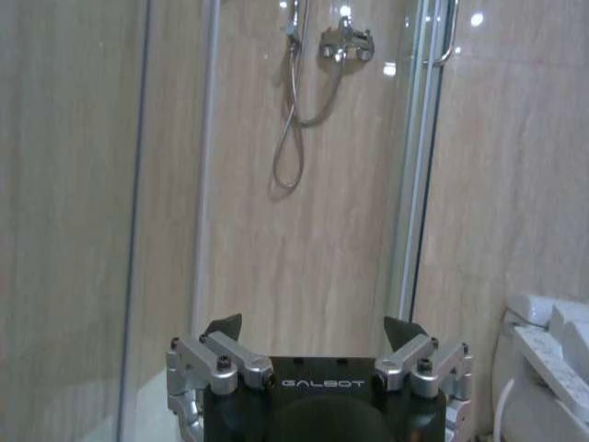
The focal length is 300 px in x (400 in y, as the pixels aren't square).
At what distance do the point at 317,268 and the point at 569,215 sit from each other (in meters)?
0.883

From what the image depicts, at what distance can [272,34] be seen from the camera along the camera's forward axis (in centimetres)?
117.8

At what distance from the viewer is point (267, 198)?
1188 millimetres

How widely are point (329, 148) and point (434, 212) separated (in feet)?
1.402

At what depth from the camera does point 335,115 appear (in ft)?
3.767

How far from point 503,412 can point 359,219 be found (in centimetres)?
63.1

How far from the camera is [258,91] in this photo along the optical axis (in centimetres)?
119.0

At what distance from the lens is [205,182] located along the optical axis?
4.020ft

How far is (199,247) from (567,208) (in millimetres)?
1359

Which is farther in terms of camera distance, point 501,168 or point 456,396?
point 501,168

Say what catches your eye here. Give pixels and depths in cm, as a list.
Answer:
- hamper (313, 330): 116.0 cm

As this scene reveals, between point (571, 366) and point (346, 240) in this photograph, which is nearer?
point (571, 366)

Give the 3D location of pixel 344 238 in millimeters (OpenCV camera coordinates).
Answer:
(171, 51, 1140)

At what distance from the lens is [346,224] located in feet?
3.741

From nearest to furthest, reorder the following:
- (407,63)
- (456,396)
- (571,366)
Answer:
(456,396) < (571,366) < (407,63)

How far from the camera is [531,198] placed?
3.450 feet

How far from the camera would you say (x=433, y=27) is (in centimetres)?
71.5

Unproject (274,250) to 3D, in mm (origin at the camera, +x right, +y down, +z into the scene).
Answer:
(-99, 89, 1184)
